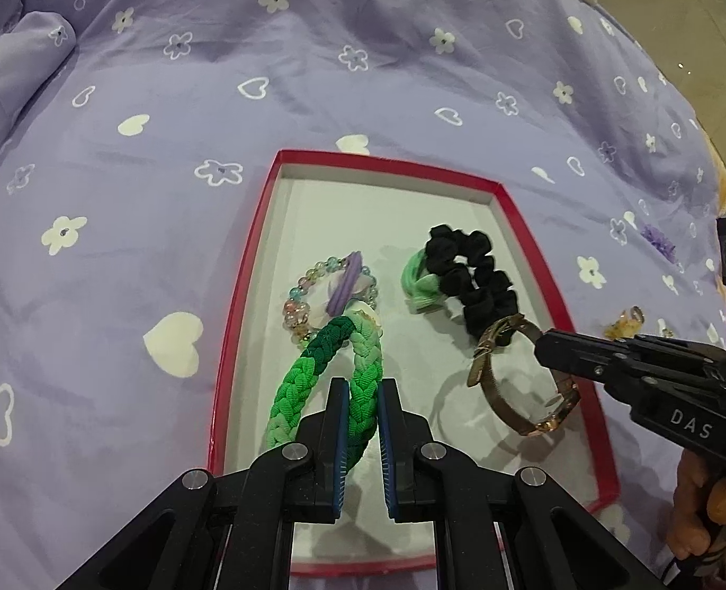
front-most of the spot at (242,382), the spot at (563,66)	spot at (242,382)
Euclidean distance the spot at (563,66) to the spot at (165,282) (inches)	25
Euclidean the spot at (376,257)–the spot at (466,300) (inches)	3
the spot at (557,170) camera range (inches)	15
measured depth of the spot at (466,300) (inches)	8
the spot at (165,282) depth from viewpoint (inches)	7
lens-to-spot at (117,126) distance (inches)	9
